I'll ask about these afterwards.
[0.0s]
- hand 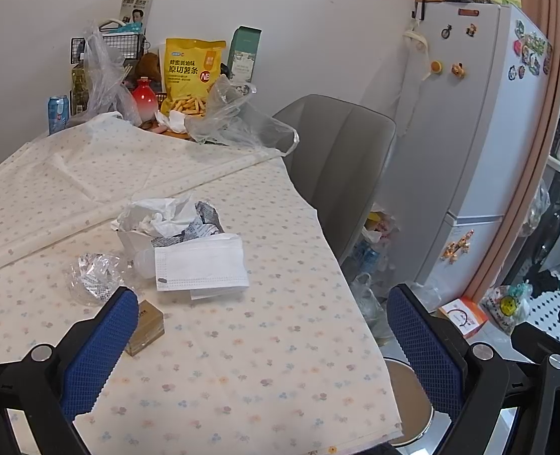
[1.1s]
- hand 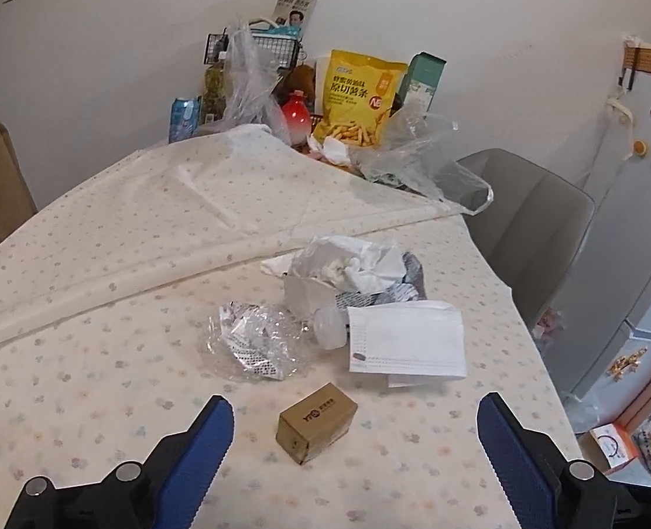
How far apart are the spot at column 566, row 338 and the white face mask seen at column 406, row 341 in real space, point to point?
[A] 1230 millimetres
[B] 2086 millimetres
[A] 1230 millimetres
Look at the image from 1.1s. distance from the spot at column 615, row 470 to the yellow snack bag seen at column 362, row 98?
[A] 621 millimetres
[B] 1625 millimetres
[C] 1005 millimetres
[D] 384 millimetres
[B] 1625 millimetres
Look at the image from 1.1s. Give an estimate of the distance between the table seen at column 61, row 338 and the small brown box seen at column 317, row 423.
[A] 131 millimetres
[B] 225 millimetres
[B] 225 millimetres
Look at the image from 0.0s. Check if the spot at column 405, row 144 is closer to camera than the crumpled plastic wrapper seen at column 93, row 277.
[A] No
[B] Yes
[A] No
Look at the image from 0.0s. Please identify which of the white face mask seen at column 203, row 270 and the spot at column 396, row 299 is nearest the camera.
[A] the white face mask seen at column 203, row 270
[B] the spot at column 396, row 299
[B] the spot at column 396, row 299
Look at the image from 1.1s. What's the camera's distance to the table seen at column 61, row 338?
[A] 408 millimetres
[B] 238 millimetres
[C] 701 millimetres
[B] 238 millimetres
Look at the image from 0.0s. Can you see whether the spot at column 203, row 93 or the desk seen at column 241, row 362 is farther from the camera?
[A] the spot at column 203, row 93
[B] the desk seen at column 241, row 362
[A] the spot at column 203, row 93
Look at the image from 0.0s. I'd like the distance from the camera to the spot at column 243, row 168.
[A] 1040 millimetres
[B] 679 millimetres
[B] 679 millimetres
